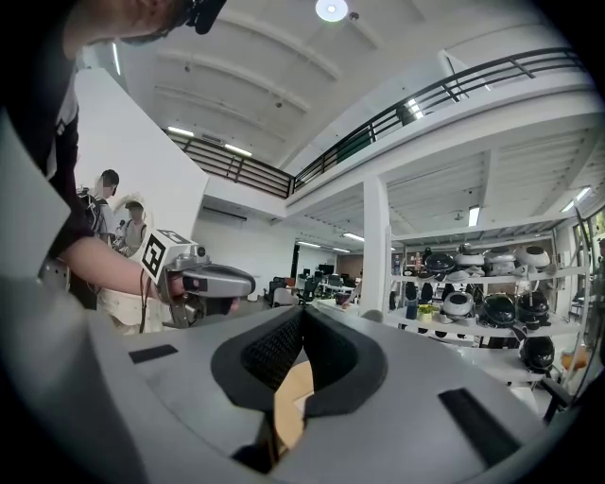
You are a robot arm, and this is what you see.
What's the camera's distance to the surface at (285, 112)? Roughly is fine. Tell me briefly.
Maybe 12 ft.
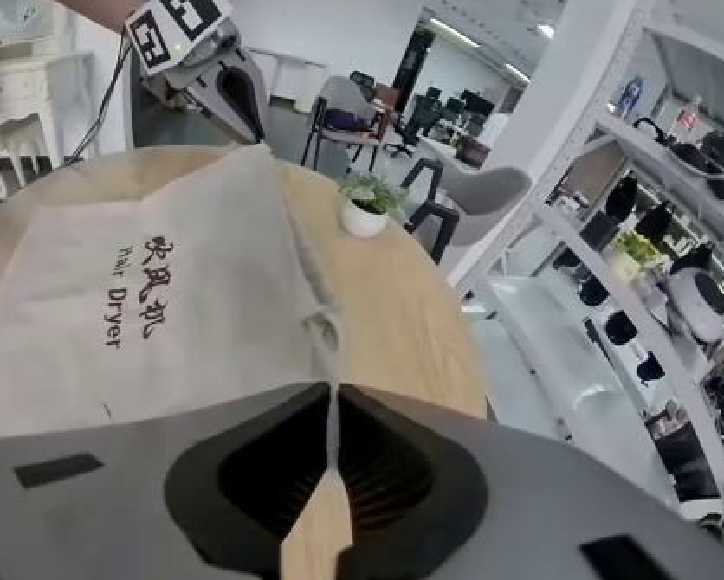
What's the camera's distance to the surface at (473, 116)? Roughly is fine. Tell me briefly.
Maybe 14 ft.
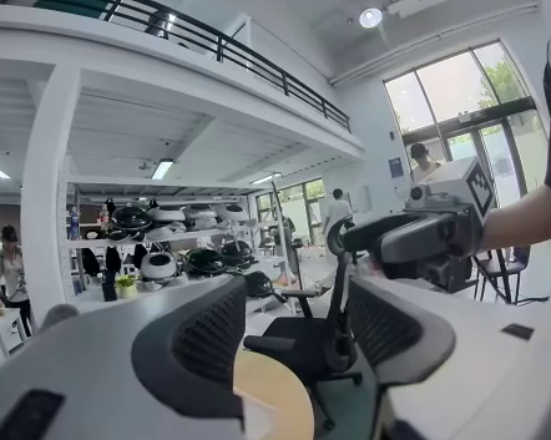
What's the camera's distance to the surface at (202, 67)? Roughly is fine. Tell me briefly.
Maybe 4 ft.
